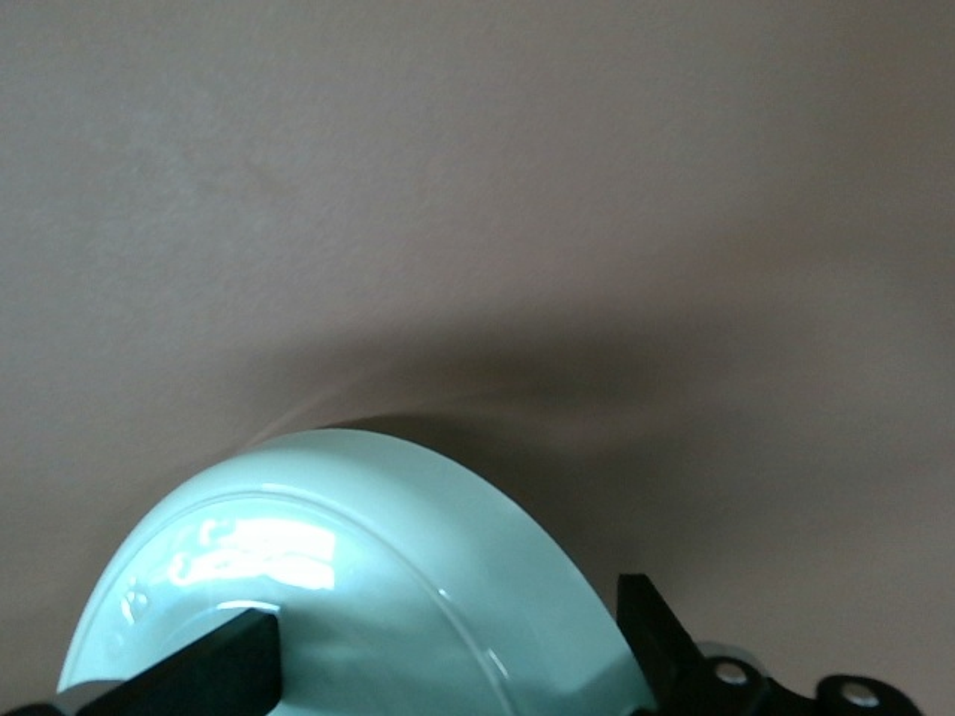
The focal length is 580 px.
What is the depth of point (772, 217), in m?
0.21
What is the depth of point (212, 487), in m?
0.14
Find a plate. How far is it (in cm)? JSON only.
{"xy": [423, 597], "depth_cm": 12.2}
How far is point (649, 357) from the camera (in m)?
0.21
